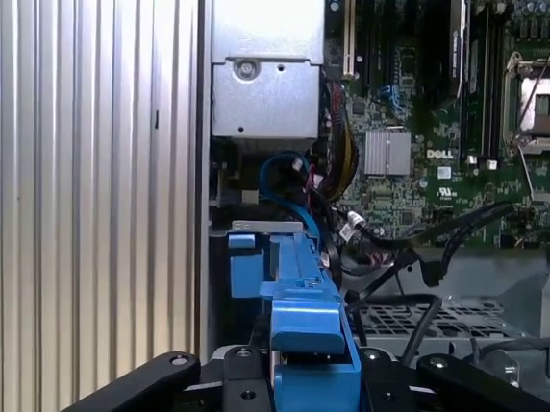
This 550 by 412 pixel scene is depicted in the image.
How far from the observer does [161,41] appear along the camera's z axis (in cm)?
38.5

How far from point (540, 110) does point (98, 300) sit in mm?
483

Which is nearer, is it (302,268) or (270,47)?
(302,268)

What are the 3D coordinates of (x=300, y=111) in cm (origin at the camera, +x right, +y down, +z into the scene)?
(1.5, -5.5, 22.5)

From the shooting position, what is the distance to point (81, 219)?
38.2 cm

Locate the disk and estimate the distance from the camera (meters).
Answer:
(306, 328), 0.106 meters

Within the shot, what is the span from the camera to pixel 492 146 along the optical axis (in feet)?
1.19

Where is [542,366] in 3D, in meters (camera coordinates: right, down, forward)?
(0.215, 0.129, 0.303)

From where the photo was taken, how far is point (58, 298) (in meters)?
0.38

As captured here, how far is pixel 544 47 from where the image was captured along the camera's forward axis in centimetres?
37.4

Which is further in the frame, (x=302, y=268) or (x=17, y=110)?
(x=17, y=110)

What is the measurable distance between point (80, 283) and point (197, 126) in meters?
0.26

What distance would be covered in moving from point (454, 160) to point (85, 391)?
1.459ft

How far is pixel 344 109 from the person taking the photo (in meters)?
0.30

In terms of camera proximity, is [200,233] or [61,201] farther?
[61,201]

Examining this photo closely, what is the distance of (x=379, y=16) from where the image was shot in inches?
14.37

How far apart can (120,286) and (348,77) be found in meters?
0.31

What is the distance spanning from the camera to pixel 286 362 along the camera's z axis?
0.11m
